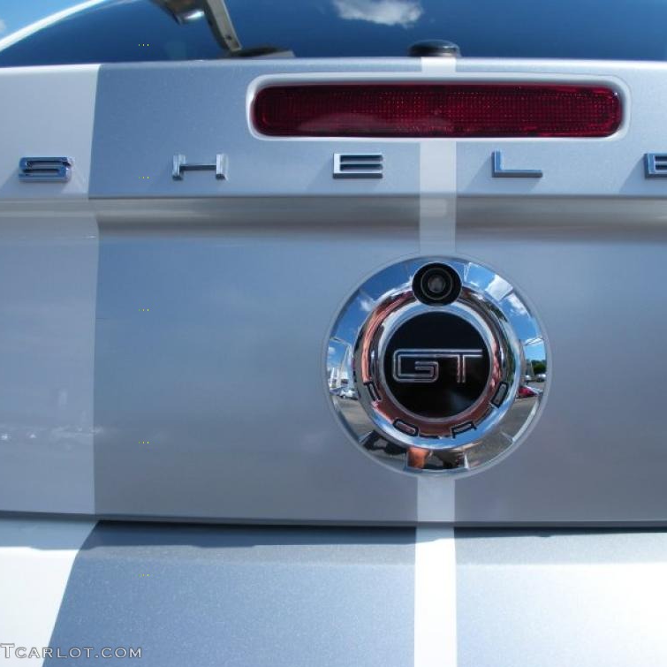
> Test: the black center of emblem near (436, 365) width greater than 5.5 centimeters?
yes
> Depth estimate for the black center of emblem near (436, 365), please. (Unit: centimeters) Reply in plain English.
The black center of emblem near (436, 365) is at a depth of 71.4 centimeters.
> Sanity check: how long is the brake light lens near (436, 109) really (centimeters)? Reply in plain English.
The true length of the brake light lens near (436, 109), not its pixel size, is 27.1 centimeters.
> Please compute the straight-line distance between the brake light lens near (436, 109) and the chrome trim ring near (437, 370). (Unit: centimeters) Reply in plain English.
The 3D distance between the brake light lens near (436, 109) and the chrome trim ring near (437, 370) comes to 19.3 centimeters.
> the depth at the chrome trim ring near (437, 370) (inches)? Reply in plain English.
From where the picture was taken, the chrome trim ring near (437, 370) is about 28.1 inches away.
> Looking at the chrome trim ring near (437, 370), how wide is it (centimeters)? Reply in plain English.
The width across the chrome trim ring near (437, 370) works out to 16.0 centimeters.
